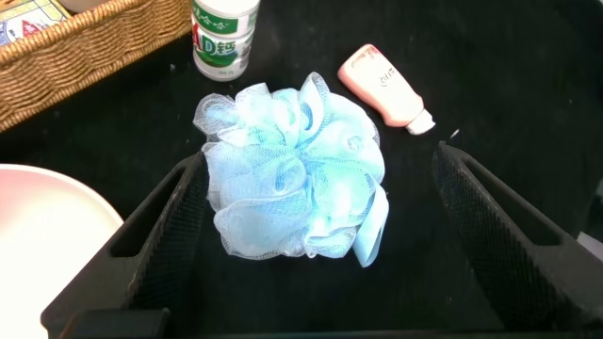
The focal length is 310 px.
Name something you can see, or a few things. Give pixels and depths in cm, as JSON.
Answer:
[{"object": "puff", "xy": [292, 175], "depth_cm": 18.8}]

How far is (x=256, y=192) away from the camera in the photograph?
189mm

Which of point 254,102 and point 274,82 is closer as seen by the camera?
point 254,102

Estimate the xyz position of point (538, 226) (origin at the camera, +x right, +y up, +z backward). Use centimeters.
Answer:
(6.3, -1.5, -7.8)

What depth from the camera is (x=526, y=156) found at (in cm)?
38.5

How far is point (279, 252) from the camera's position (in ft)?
0.650

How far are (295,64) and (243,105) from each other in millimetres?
147

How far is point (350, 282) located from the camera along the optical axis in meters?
0.272

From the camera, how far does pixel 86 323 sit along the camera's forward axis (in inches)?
2.28

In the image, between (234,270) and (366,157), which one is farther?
(234,270)

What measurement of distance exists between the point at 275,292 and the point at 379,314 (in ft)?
0.320

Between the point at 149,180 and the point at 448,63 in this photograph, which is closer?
the point at 149,180

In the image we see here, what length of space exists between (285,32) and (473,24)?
291 mm

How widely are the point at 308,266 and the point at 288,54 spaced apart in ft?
0.720

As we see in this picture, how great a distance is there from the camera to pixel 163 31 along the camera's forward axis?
0.277 m

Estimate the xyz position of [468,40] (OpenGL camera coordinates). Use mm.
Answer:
(240, 177, -419)

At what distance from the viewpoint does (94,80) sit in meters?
0.260

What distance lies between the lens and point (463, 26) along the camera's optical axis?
1.394ft
